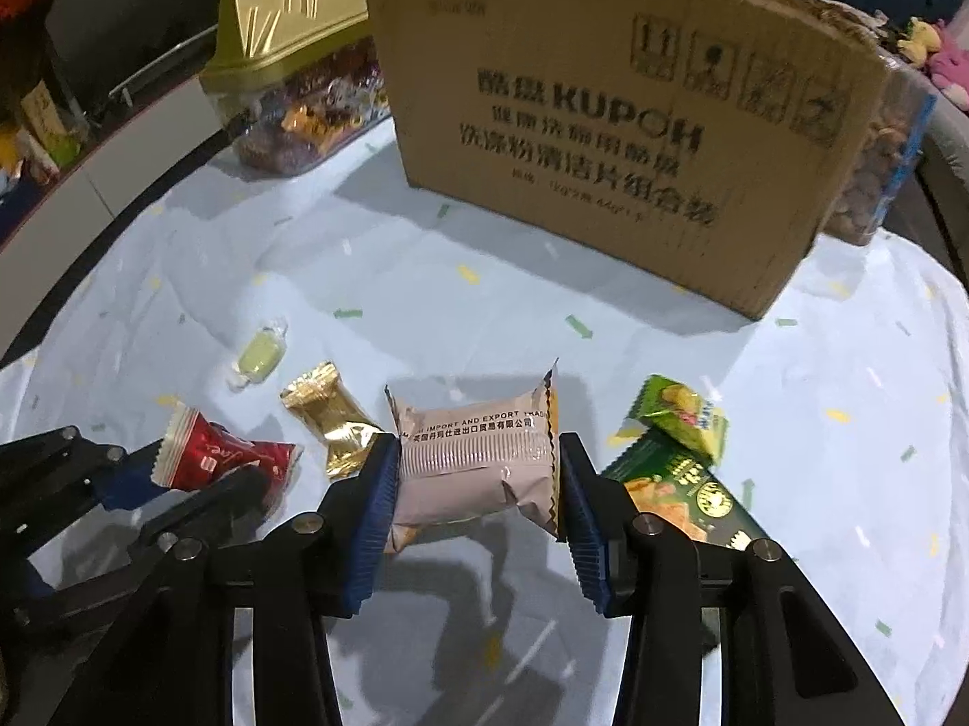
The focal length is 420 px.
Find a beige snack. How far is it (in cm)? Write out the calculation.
Pixel: (475, 459)
Opposite edges: (400, 467), (558, 452)
Apparent size = √((558 - 400)² + (467 - 452)²) = 159 px
Real size ≈ 4.1 cm
Depth = focal length · real size / apparent size = 420 · 4.1 / 159 = 10.8 cm
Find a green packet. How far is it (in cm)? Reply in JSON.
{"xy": [666, 404], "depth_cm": 15.1}
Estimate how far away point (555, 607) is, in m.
0.13
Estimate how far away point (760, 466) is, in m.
0.14
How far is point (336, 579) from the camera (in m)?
0.07
